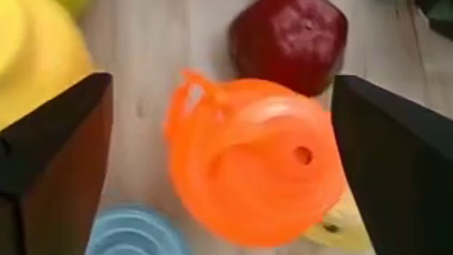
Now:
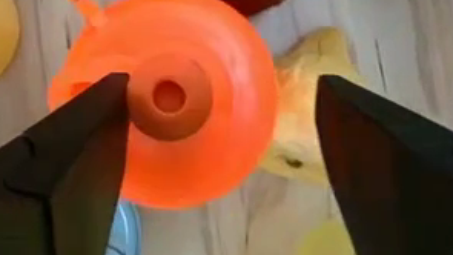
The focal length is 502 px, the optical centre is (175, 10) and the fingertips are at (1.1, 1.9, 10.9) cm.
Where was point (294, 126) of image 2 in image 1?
[337, 194]
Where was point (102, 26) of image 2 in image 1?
[222, 104]
